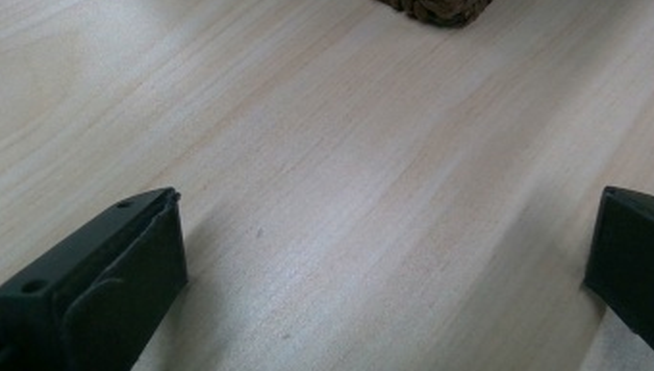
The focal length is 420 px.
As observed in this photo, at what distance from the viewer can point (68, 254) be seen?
0.068 m

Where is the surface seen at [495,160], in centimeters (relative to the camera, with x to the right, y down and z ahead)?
(5.8, -0.9, 14.1)

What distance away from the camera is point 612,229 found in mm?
85

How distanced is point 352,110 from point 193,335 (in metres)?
0.091

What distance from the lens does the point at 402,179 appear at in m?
0.140

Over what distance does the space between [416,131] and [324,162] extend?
3.5 cm

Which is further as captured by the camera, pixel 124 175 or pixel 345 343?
pixel 124 175

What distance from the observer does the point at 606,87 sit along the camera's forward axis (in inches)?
5.92

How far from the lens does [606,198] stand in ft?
0.279

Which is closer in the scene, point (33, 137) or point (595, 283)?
point (595, 283)

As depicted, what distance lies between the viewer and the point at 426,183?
0.455 ft

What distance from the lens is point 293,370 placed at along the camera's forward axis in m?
0.118

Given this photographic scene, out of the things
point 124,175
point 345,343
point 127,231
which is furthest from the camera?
point 124,175

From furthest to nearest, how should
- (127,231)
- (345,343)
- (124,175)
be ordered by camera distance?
(124,175) → (345,343) → (127,231)

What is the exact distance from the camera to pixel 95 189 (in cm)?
14.7

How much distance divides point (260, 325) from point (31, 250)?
3.15 inches

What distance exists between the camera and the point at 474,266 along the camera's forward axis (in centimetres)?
12.6

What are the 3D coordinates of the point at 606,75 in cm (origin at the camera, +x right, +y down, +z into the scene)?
(10.7, -4.2, 15.2)

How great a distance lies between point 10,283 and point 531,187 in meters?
0.136

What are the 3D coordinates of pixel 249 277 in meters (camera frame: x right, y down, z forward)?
(-0.024, 0.028, 0.129)

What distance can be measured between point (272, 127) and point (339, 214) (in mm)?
42

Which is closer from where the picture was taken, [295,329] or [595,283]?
[595,283]

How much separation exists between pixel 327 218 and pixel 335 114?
4.1 cm
